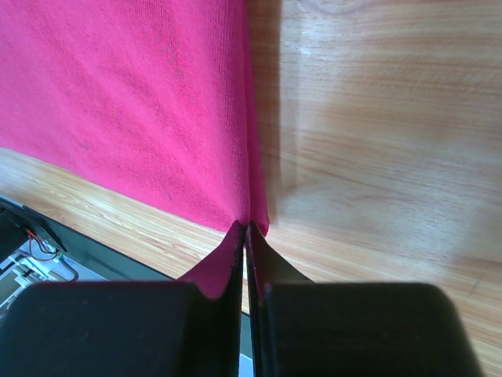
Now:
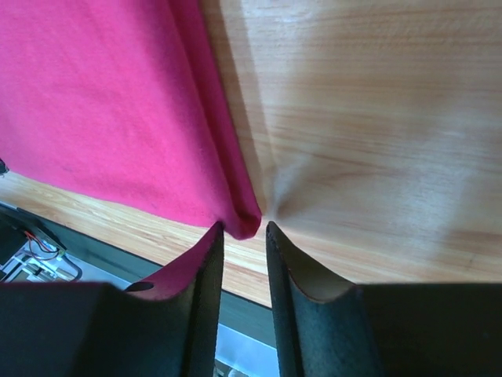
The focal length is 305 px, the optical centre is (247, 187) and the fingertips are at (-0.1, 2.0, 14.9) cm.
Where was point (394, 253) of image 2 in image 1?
[402, 274]
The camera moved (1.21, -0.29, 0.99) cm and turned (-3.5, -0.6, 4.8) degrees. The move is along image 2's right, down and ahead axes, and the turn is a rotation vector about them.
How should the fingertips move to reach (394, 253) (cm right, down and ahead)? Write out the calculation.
In image 1: (402, 274)
Lens distortion: small
Corrected for the turn = (402, 274) rotated by (3.5, 0.6, -4.8) degrees = (410, 241)
Shift in x = 410 − 394 = 16 px
Pixels from centre = 410 − 247 = 163 px
Depth = (focal length × move right − pixels from centre × move ahead) ÷ shift = (305 × 1.21 − 163 × 0.99) ÷ 16 = (369.05 − 161.37) ÷ 16 = 207.68 ÷ 16 = 13.0 cm
Right of the camera = (x − centre x) × depth ÷ focal length = (394 − 247) × 13.0 ÷ 305 = 6.3 cm
Down from the camera = (y − centre y) × depth ÷ focal length = (253 − 187) × 13.0 ÷ 305 = 2.8 cm
From the fingertips = (right, down, depth) − fingertips = (6.3, 2.8, 13.0) − (-0.1, 2.0, 14.9) = (6.4, 0.8, -1.9) cm
If I closed now, would that point be between the fingertips? no
